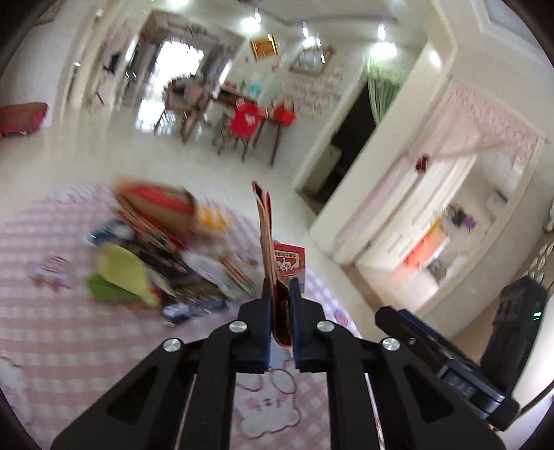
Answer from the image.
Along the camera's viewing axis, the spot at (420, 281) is 2.725 m out.
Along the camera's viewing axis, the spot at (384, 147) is 1.452 m out.
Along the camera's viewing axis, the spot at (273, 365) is 0.193 m out.
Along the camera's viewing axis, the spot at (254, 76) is 3.479 m out.
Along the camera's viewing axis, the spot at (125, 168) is 1.432 m out.
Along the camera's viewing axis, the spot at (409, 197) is 1.603 m out.
